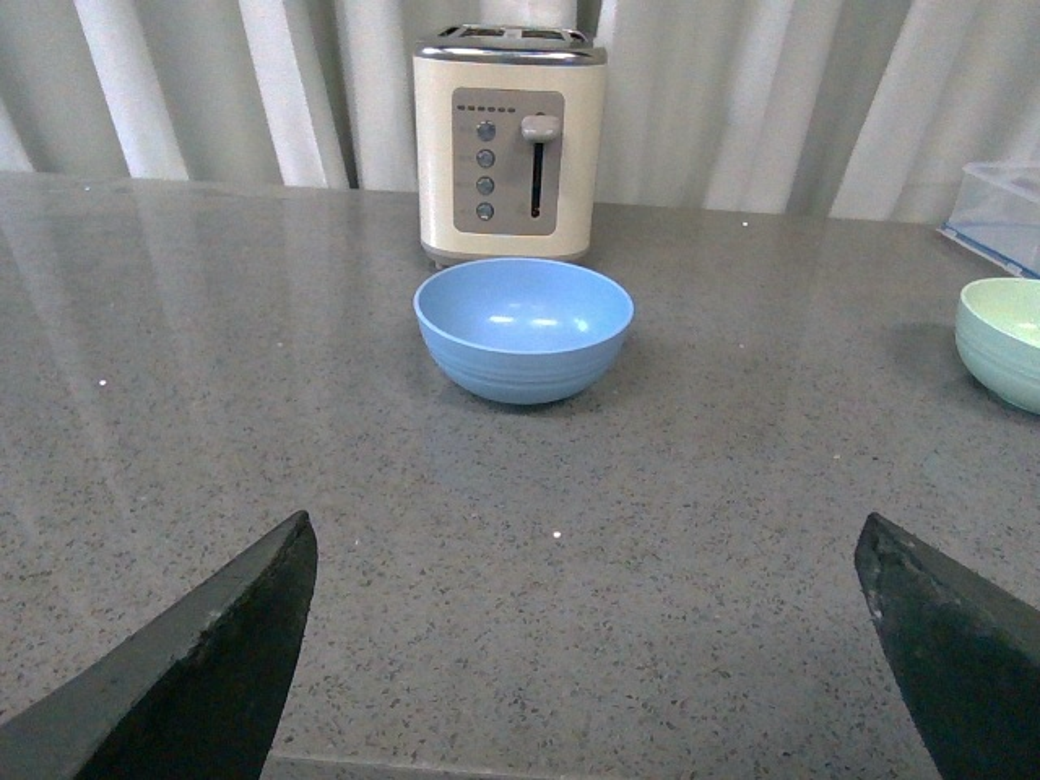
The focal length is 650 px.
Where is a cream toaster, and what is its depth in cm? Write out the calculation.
Pixel: (507, 96)
Endpoints: (418, 146), (598, 139)
Size in pixels = √((598 - 418)² + (146 - 139)²) = 180 px
Real size ≈ 14.4 cm
Distance from the camera = focal length · real size / size in pixels = 650 · 14.4 / 180 = 52.0 cm
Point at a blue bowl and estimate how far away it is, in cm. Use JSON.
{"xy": [522, 329], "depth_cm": 46.6}
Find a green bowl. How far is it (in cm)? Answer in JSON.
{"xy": [995, 350], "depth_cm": 39.9}
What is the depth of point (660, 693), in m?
0.242
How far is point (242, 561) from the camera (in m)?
0.085
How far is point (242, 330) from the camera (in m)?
0.472
